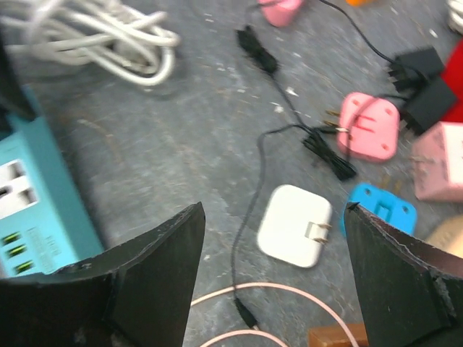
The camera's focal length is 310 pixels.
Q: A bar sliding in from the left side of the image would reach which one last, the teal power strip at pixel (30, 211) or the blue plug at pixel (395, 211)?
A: The blue plug.
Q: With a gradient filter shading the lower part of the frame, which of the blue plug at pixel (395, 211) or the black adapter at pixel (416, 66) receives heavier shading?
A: The blue plug.
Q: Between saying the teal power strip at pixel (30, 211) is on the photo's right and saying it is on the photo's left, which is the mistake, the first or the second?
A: The first.
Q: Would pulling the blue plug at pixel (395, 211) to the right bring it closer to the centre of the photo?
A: No.
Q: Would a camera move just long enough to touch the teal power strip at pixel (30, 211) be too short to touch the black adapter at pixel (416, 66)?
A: Yes.
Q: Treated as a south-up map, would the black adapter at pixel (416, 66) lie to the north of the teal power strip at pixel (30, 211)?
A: No.
